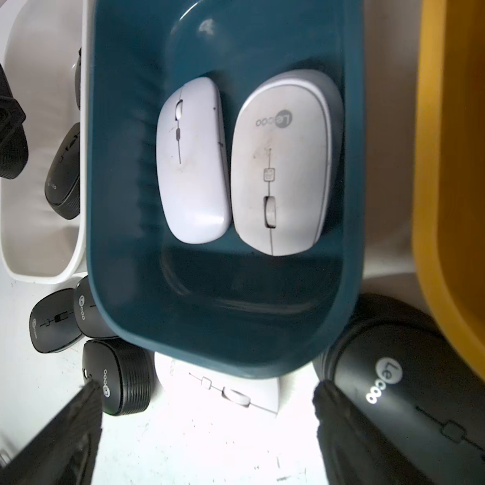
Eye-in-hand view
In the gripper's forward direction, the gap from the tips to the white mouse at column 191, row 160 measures twelve centimetres.
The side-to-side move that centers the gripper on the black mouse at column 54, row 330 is seventeen centimetres to the left.
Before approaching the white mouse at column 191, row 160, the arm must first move one centimetre to the left and five centimetres up.
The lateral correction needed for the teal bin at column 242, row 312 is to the right.
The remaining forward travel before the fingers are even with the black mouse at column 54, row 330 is sixteen centimetres.
